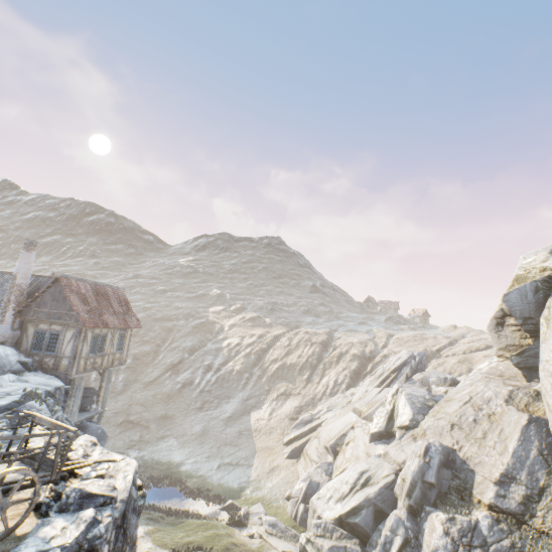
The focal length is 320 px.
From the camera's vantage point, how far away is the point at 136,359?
49317 mm

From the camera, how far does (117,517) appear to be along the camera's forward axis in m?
6.80

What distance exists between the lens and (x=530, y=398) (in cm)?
1896

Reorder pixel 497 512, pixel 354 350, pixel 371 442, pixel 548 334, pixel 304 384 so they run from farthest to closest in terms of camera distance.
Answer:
pixel 354 350, pixel 304 384, pixel 371 442, pixel 548 334, pixel 497 512

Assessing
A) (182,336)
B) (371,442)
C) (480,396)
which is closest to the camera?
(480,396)

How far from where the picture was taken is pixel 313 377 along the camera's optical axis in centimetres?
4703

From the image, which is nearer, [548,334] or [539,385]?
[548,334]

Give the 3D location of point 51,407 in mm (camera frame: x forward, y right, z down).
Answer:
(14727, -9800, 5760)

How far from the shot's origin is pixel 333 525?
18720 mm

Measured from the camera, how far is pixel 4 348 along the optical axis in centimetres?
1884

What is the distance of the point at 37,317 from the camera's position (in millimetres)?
20944

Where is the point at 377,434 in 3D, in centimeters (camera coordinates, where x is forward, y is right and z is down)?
(2570, 804, 1251)

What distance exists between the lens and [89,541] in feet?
20.0

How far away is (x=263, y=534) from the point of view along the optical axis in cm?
2153

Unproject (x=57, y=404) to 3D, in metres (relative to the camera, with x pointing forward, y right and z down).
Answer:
(15.01, -9.72, 5.74)

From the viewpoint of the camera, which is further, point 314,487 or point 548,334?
point 314,487

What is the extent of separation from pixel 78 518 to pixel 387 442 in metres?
23.7

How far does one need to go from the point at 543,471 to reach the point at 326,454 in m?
17.0

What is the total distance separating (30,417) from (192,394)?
38.1 metres

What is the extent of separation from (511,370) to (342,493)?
14.4 meters

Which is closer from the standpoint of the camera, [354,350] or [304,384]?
[304,384]

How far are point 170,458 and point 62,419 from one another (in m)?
20.9

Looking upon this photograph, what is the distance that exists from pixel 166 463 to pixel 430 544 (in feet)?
78.0
